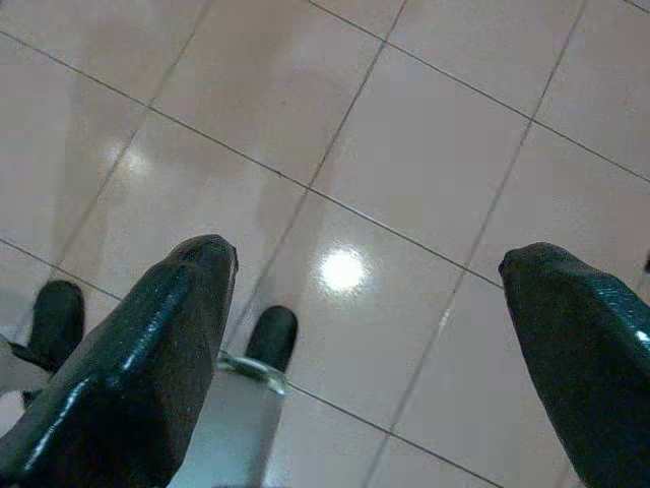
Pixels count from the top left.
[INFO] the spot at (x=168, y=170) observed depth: 65.5 cm
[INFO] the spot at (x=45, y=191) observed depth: 63.7 cm
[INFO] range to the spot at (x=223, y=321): 9.4 cm
